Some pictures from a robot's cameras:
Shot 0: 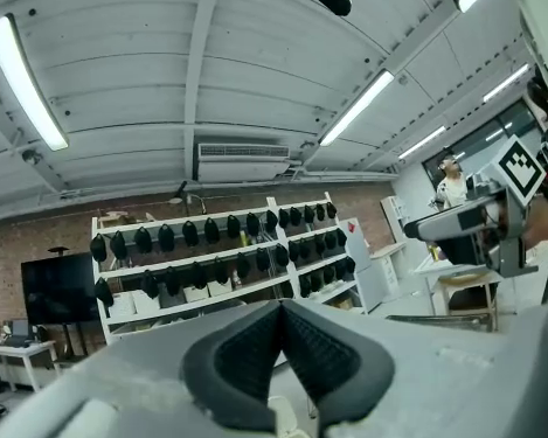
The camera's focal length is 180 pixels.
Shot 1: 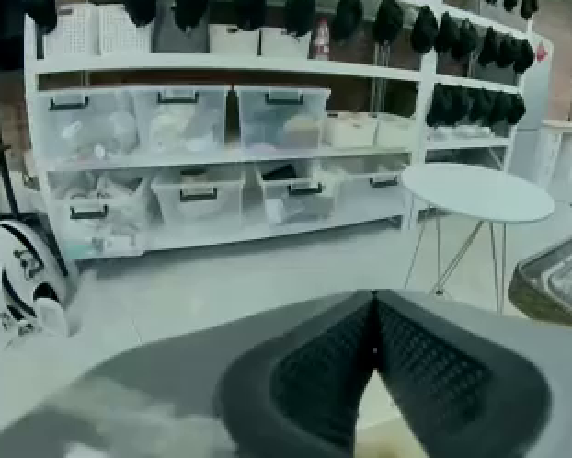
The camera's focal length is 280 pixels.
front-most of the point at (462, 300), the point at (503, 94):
the point at (462, 300)
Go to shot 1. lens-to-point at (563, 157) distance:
2.10 metres
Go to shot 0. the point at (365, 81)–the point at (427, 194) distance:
4.03 metres
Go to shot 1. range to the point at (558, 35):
1.74 metres
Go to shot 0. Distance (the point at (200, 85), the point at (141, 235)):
1.51 metres
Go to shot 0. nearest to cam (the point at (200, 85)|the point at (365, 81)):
the point at (200, 85)
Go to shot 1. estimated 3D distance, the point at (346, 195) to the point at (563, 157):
2.92 metres
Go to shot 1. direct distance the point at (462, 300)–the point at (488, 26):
1.66 metres
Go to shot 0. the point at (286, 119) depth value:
2.10 metres
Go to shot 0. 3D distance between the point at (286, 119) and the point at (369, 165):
2.62 metres
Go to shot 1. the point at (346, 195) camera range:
1.49 metres
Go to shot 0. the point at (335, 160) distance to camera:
3.57 metres
